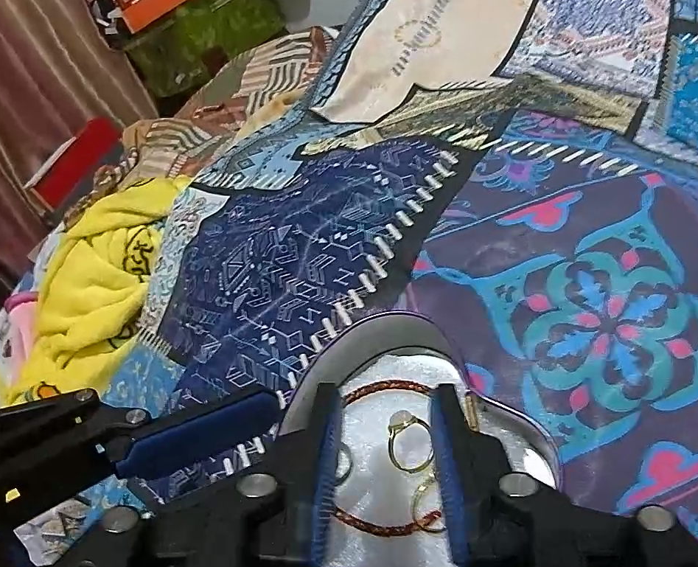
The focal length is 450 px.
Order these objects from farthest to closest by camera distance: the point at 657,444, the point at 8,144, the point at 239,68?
1. the point at 8,144
2. the point at 239,68
3. the point at 657,444

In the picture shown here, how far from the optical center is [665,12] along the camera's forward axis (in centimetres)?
35.9

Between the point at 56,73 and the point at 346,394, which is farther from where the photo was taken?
the point at 56,73

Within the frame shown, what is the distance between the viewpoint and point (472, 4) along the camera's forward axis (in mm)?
461

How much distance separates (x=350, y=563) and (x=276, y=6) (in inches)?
71.96

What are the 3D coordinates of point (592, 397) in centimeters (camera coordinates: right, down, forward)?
(9.1, 4.3, 15.0)

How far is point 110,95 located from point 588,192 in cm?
183.2

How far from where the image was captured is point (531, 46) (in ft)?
1.390

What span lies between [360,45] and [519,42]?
0.593 feet

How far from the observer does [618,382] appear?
14.6 centimetres

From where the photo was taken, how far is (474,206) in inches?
8.50

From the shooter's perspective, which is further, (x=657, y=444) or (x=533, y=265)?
(x=533, y=265)

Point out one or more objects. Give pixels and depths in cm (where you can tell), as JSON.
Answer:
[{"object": "heart-shaped tin", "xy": [394, 338], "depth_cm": 17.2}, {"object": "patchwork bedspread", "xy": [601, 272], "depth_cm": 16.9}, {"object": "braided bracelet", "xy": [387, 530]}, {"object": "yellow blanket", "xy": [99, 272], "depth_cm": 44.2}]

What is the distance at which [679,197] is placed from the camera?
0.174 metres

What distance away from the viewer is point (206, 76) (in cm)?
140.3

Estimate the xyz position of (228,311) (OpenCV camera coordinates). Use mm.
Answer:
(-66, 15, 242)

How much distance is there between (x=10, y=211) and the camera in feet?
4.424

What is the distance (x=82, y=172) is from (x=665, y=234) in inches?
48.55
